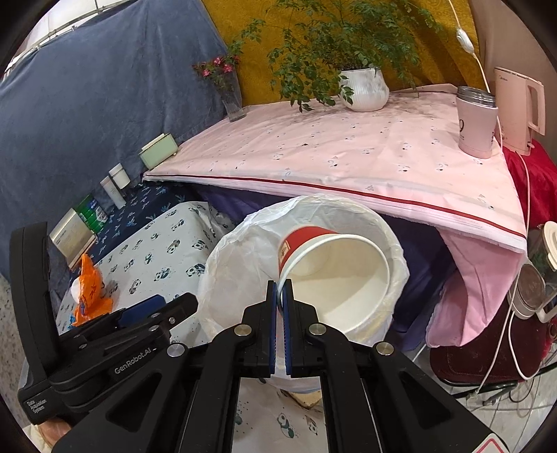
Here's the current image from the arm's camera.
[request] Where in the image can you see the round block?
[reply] No round block in view
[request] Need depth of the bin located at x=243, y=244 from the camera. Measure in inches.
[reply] 12.7 inches
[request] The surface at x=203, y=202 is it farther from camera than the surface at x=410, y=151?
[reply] Yes
